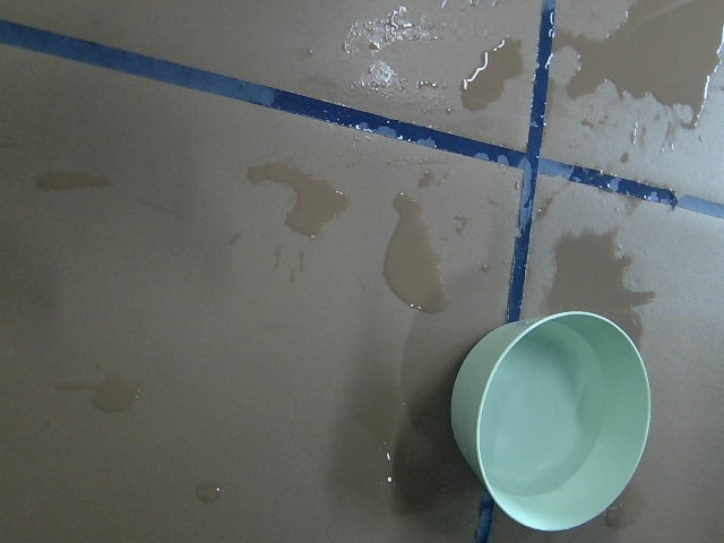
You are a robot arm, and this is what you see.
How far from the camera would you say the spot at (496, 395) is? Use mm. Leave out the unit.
308
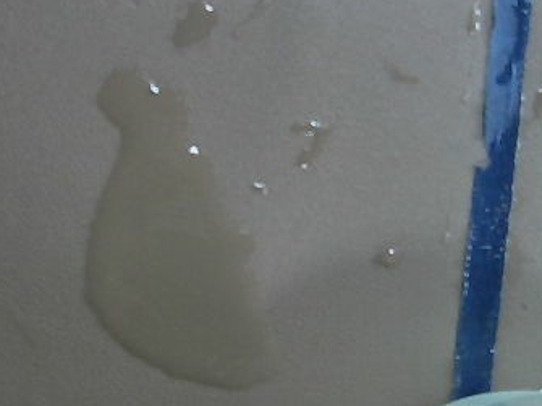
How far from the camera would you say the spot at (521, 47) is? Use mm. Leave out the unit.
172
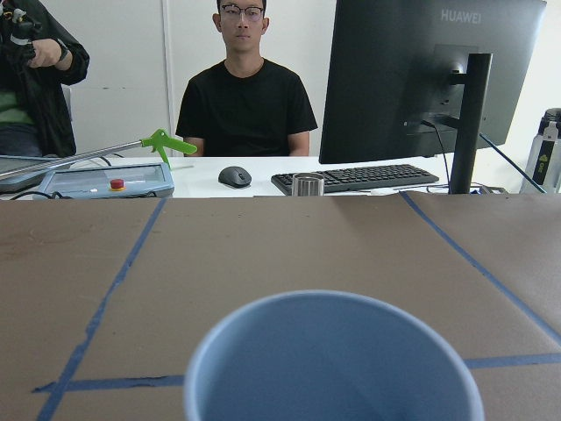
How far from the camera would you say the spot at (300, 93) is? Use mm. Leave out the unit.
1539
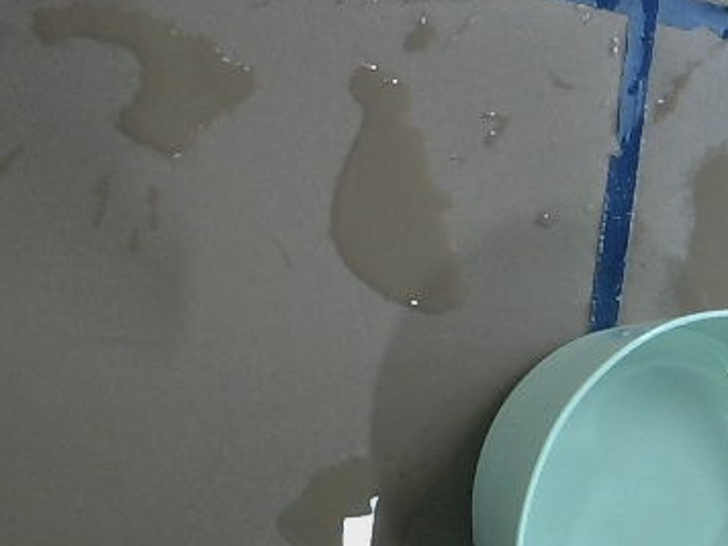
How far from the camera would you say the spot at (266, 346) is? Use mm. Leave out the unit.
247
